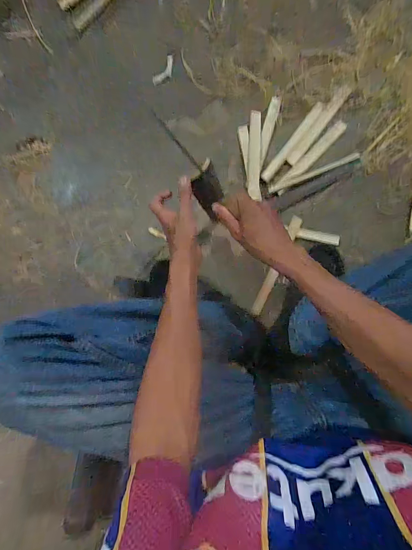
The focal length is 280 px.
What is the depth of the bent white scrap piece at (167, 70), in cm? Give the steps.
Edge pixels: (173, 55), (153, 84)
Actual size ≈ 8.5 cm
Apparent size = sqrt((173 - 153)^2 + (84 - 55)^2) = 35 px
Depth = focal length * actual size / apparent size = 280 * 8.5 / 35 = 68.0 cm
